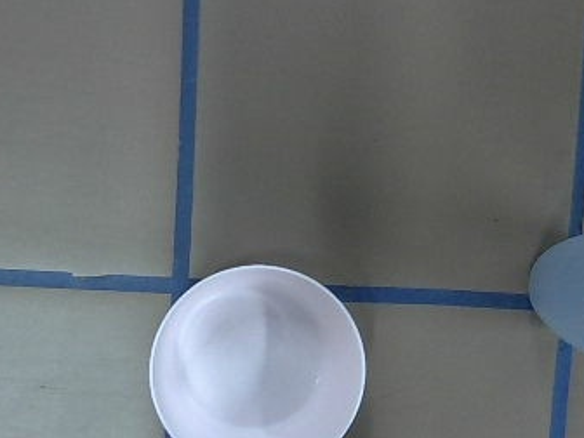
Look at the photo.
Are the camera and point <557, 324> separated by more than 7.6 inches? -> yes
depth from camera for point <35, 221>
Answer in inches. -> 18.2 inches
Estimate the distance from the camera to point <155, 56>. Answer in inches. -> 18.5 inches
What's the distance to point <39, 51> from the camera position? Answer in inches. -> 18.2 inches
Estimate how far from the lens point <565, 33> is. Answer in inches. -> 19.7 inches
Find the distance between point <7, 216> and the camera. Answer in inches. -> 18.1 inches
Checking: how far is point <98, 393> from my camera right now? Answer in inches. -> 18.4 inches
